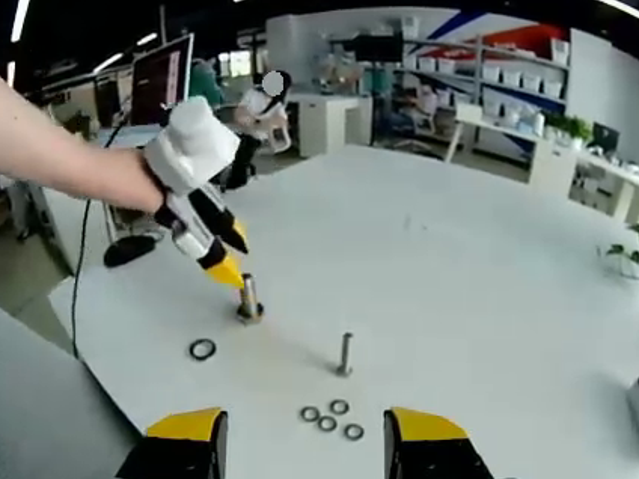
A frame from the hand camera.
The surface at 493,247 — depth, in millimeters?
About 565 millimeters from the camera.
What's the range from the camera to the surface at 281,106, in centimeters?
It's 260.9 centimeters away.
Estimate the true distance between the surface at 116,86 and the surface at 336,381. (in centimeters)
Around 567.4 centimeters.
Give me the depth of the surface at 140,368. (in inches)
It's roughly 12.3 inches from the lens.
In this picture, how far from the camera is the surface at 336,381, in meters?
Around 0.312 meters.
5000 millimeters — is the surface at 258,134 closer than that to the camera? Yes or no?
yes
